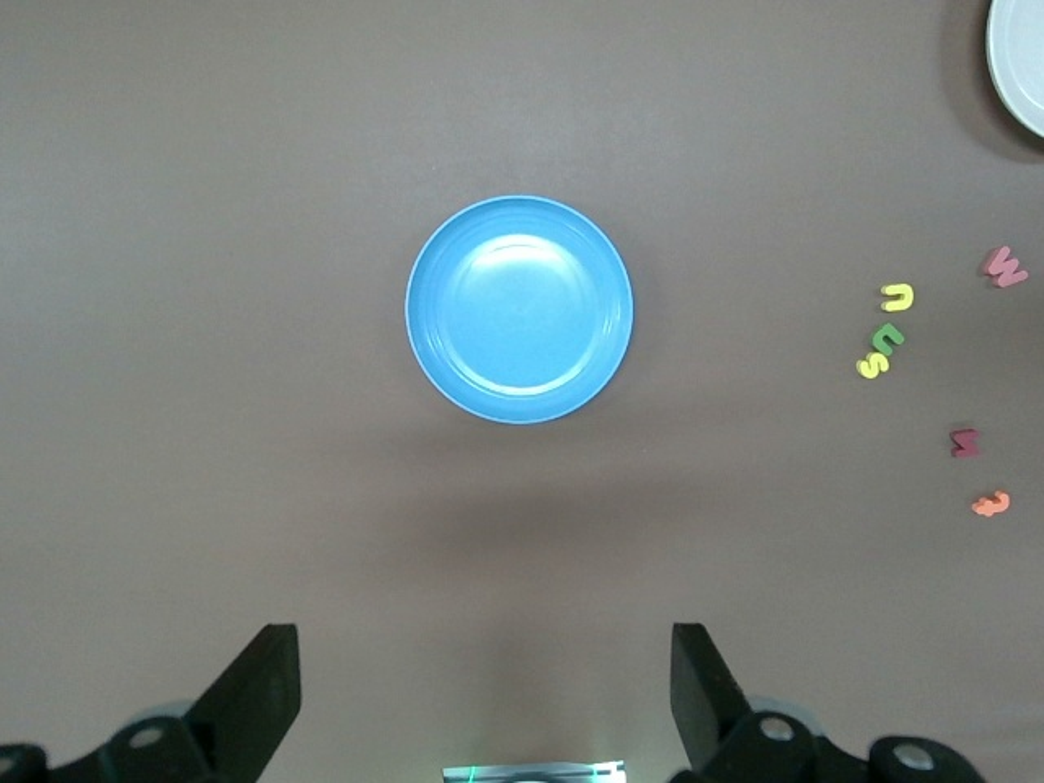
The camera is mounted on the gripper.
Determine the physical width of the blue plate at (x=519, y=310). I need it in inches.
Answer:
about 7.9 inches
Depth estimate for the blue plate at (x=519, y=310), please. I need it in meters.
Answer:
about 0.568 meters
